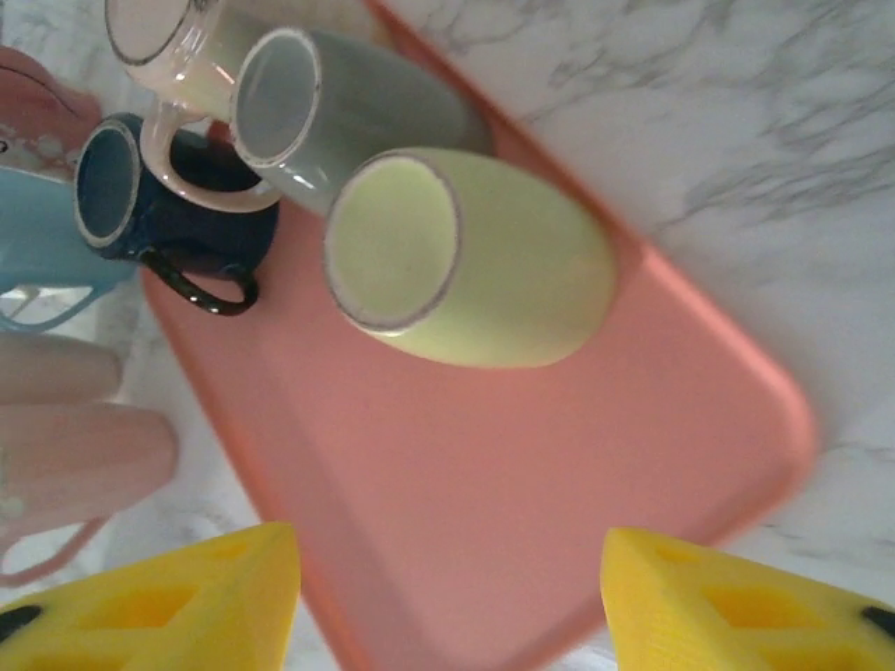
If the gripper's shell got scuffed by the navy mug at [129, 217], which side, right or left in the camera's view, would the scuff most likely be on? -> left
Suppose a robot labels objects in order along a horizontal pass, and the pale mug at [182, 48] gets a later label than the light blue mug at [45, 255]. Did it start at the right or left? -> left
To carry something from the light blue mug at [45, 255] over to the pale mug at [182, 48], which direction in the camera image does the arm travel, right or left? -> right
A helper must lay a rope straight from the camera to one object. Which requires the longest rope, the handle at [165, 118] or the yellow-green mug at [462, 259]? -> the handle
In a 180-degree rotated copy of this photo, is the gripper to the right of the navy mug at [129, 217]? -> no
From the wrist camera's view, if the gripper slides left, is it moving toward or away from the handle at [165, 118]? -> toward
